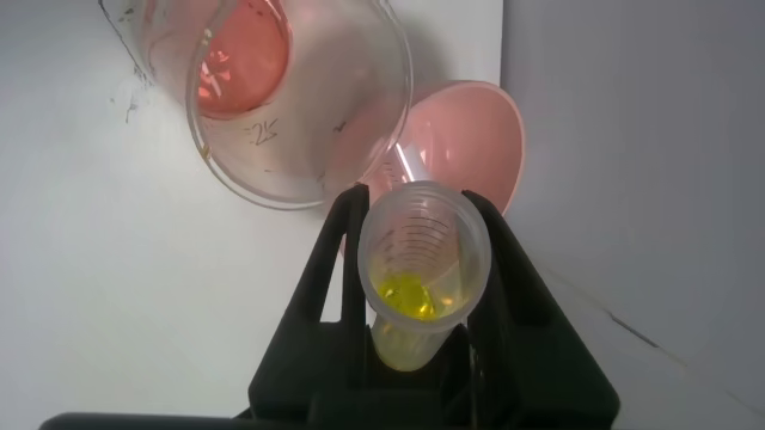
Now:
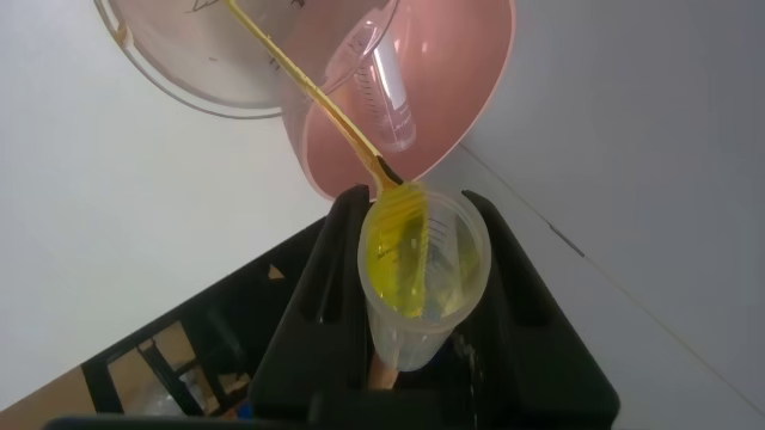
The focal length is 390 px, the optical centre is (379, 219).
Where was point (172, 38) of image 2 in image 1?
[238, 161]
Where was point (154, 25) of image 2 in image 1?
[226, 152]
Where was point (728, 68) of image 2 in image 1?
[736, 137]
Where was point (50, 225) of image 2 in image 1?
[127, 323]
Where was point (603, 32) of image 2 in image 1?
[609, 123]
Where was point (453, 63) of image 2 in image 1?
[476, 164]
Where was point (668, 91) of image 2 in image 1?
[686, 164]
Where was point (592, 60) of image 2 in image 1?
[606, 147]
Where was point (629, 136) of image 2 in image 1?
[662, 212]
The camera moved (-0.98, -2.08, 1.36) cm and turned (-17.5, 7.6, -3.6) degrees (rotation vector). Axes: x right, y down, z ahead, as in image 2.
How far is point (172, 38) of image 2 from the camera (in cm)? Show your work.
Match in image 1: (238, 161)
Lens distortion: small
Corrected for the turn = (238, 161) rotated by (17.5, -7.6, 3.6) degrees = (165, 8)
Disparity in y = 8 - 38 = -30 px
Pixels from centre = 8 - 219 = -211 px
Depth = (focal length * move down - pixels from centre * move ahead) / disparity = (390 * (-2.08) - (-211) * 1.36) / (-30) = (-811.2 - (-286.96)) / (-30) = -524.24 / (-30) = 17.5 cm
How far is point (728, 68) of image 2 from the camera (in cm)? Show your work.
Match in image 1: (736, 137)
Lens distortion: small
Corrected for the turn = (736, 137) rotated by (17.5, -7.6, 3.6) degrees = (689, 39)
Disparity in x = 689 - 728 = -39 px
Pixels from centre = 689 - 379 = 310 px
Depth = (focal length * move right - pixels from centre * move ahead) / disparity = (390 * (-0.98) - 310 * 1.36) / (-39) = (-382.2 - 421.6) / (-39) = -803.8 / (-39) = 20.6 cm
